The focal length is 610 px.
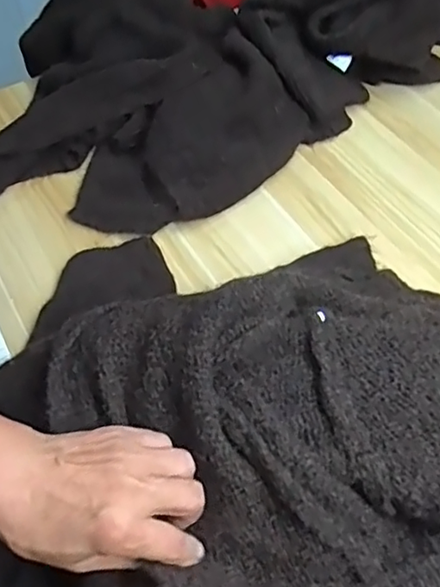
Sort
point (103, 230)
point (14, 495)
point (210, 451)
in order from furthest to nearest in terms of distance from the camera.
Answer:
point (103, 230)
point (210, 451)
point (14, 495)

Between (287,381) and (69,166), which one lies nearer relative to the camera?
(287,381)

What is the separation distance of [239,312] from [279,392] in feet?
0.196

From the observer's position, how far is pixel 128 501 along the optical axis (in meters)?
0.351

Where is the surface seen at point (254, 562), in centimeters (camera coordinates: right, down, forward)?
(2.1, 17.0, 40.8)

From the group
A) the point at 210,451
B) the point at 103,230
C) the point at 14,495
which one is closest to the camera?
the point at 14,495

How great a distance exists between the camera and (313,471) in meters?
0.389

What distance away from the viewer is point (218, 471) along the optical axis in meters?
0.394

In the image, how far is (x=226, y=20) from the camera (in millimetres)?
917

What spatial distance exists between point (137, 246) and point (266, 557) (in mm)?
420

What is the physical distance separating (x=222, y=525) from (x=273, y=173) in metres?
0.516

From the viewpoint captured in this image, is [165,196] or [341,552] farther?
[165,196]

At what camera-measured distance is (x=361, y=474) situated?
0.397 m

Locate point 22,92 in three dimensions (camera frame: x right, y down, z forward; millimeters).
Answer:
(-312, -318, 943)

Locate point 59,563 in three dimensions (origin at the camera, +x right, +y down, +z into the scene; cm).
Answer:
(-9.0, 15.0, 35.7)

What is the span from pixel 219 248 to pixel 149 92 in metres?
0.248

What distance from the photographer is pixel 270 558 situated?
40.5cm

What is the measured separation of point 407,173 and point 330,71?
19.8 centimetres

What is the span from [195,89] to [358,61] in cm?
25.0

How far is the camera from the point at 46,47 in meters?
0.895

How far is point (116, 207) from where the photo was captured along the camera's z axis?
770 millimetres

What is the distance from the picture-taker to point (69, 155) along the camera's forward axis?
813mm
